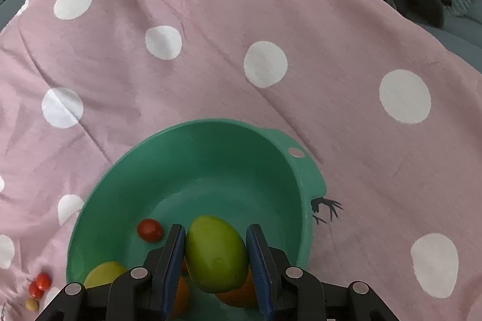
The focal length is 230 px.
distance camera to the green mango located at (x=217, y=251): 10.3cm.
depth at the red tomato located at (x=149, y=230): 22.1cm.
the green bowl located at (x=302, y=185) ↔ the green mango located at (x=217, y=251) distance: 5.8cm.
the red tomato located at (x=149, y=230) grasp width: 2.9cm.
